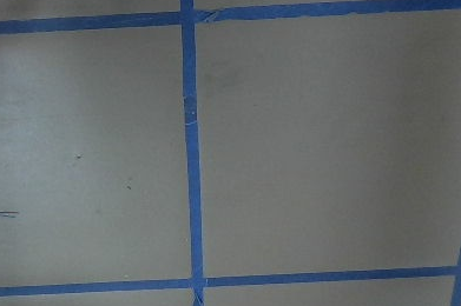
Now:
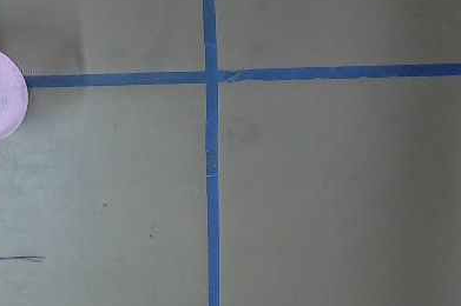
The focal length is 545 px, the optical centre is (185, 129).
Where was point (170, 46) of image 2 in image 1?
out of view
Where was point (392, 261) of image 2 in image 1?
[379, 205]
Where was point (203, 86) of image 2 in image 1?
[178, 28]
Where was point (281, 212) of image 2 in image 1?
[264, 159]
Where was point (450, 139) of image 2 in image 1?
[444, 78]
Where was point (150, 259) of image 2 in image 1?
[129, 211]
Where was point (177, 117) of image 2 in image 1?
[151, 62]
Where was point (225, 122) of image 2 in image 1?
[204, 67]
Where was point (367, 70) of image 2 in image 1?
[356, 5]
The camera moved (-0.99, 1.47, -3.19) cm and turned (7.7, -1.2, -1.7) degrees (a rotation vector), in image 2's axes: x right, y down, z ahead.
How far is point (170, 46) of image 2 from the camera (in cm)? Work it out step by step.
In image 1: out of view, so can't triangulate
Depth: about 44.0 cm
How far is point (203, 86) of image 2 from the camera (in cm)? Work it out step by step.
In image 1: (178, 28)
Lens distortion: small
Without the rotation = (178, 28) rotated by (-7.7, 1.2, 1.7) degrees = (191, 102)
Disparity in y = 102 - 86 = 16 px
Pixels from centre = 102 - 129 = -27 px
Depth = (focal length * move down - pixels from centre * move ahead) / disparity = (545 * 1.47 - (-27) * (-3.19)) / 16 = (801.15 - 86.13) / 16 = 715.02 / 16 = 44.7 cm
